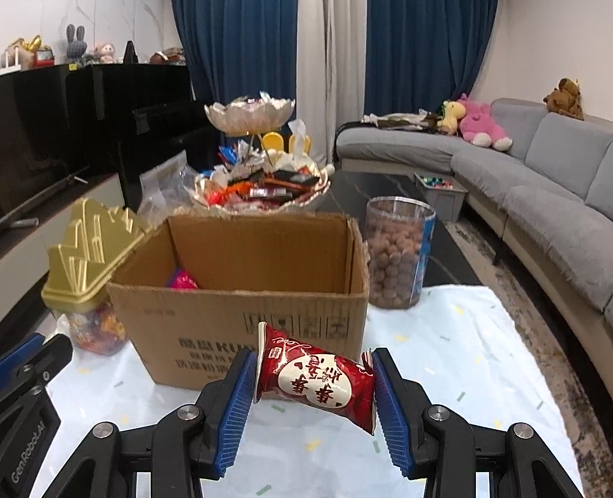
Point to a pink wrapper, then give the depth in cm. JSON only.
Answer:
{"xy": [184, 280], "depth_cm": 36.8}

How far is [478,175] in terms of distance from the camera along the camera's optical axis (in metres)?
1.34

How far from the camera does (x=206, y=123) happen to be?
2.36 m

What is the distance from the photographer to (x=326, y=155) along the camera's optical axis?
2.54m

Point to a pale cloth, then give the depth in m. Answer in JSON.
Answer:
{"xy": [454, 342], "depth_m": 0.352}

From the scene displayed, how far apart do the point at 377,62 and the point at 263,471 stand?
2774 mm

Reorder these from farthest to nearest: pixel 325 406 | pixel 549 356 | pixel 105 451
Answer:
pixel 549 356, pixel 325 406, pixel 105 451

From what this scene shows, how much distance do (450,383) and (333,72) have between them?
254.1cm

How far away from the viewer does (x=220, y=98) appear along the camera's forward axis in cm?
237.3

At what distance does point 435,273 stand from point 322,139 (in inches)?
87.42

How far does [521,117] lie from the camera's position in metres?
1.70

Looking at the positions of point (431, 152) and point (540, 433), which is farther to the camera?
point (431, 152)

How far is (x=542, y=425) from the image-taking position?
21.7 centimetres

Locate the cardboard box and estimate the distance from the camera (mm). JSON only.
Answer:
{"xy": [249, 319], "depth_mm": 228}

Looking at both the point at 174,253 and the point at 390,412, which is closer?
the point at 390,412

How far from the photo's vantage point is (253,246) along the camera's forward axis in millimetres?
362

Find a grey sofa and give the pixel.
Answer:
(601, 212)

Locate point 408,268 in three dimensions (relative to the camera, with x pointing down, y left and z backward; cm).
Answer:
(2.5, -13.8, -39.0)

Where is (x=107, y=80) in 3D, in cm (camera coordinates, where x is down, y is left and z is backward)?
(-106.7, 121.9, -133.2)

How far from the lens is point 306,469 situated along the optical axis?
22.1 cm

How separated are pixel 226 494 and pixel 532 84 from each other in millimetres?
2906
